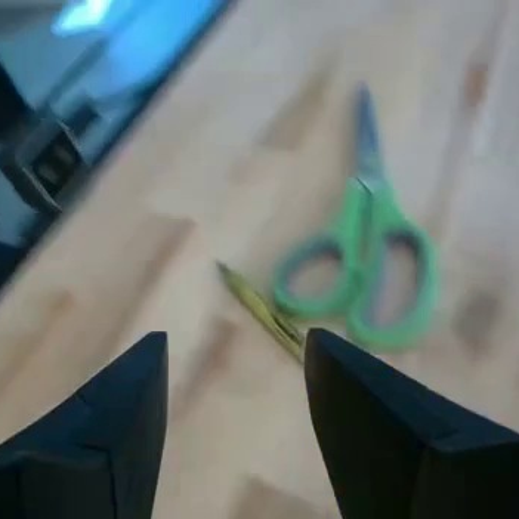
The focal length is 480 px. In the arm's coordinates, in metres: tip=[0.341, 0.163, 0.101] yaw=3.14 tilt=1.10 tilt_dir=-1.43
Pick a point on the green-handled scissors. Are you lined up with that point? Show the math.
Green-handled scissors: pixel (363, 277)
Going straight down, the gripper lands at: (293, 489)
Error right in the picture ≈ 0.047 m
Error up in the picture ≈ 0.091 m
Picture right, in the arm's axes = (cos(yaw), sin(yaw)) = (cos(3.14), sin(3.14)) = (-1.000, 0.002)
Picture up, in the arm's axes = (-sin(yaw), cos(yaw)) = (-0.002, -1.000)
Move = error right × picture right + error up × picture up = 0.047 × (-1.000, 0.002) + 0.091 × (-0.002, -1.000) = (-0.047, -0.091) m
Goal = tip + move = (0.341, 0.163) + (-0.047, -0.091) = (0.294, 0.072) m
Distance to move = √((-0.047)² + (-0.091)²) = 0.102 m
Lined up (within 0.02 m)? 0.102 ≥ 0.02, so no
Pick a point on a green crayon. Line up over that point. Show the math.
Green crayon: pixel (265, 312)
Going straight down, the gripper lands at: (293, 489)
Error right in the picture ≈ -0.002 m
Error up in the picture ≈ 0.079 m
Picture right, in the arm's axes = (cos(yaw), sin(yaw)) = (cos(3.14), sin(3.14)) = (-1.000, 0.002)
Picture up, in the arm's axes = (-sin(yaw), cos(yaw)) = (-0.002, -1.000)
Move = error right × picture right + error up × picture up = -0.002 × (-1.000, 0.002) + 0.079 × (-0.002, -1.000) = (0.002, -0.079) m
Goal = tip + move = (0.341, 0.163) + (0.002, -0.079) = (0.343, 0.084) m
Distance to move = √(0.002² + (-0.079)²) = 0.079 m
Lined up to begin with (within 0.02 m)? 0.079 ≥ 0.02, so no
